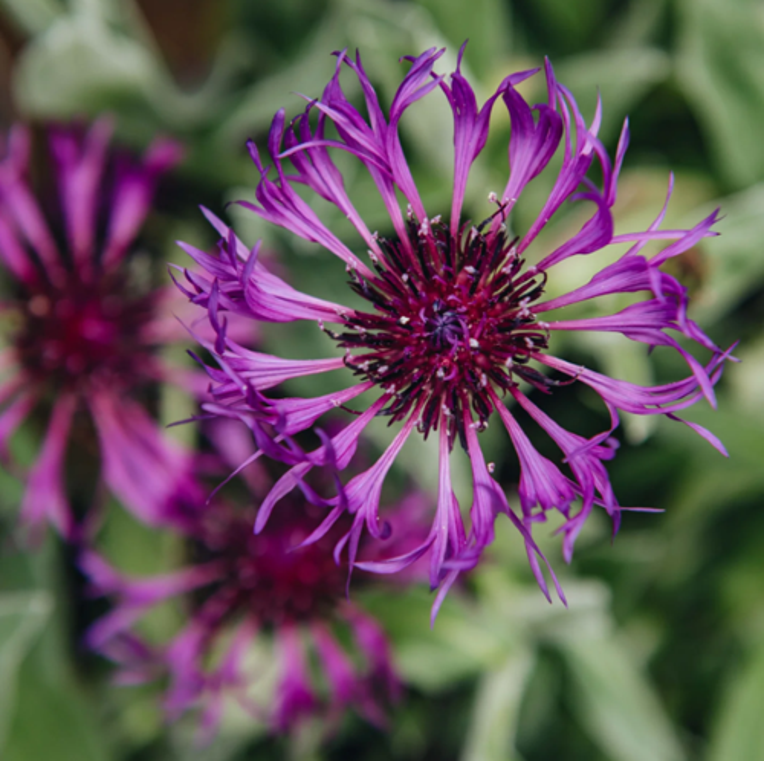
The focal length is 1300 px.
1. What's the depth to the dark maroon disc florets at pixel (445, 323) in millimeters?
125
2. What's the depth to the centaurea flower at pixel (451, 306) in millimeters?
127
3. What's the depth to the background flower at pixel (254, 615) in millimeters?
170
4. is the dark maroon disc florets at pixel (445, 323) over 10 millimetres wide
Yes.
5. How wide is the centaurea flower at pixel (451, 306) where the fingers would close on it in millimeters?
50
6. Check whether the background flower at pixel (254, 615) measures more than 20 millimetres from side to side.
Yes.
